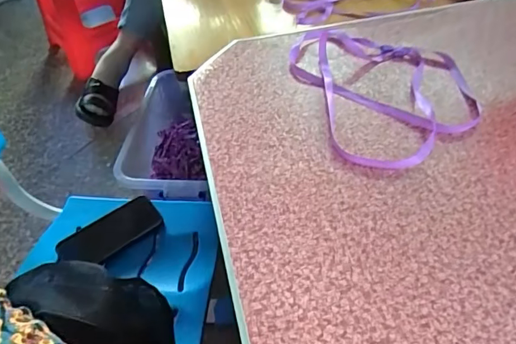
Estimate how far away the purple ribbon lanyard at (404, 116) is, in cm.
46.6
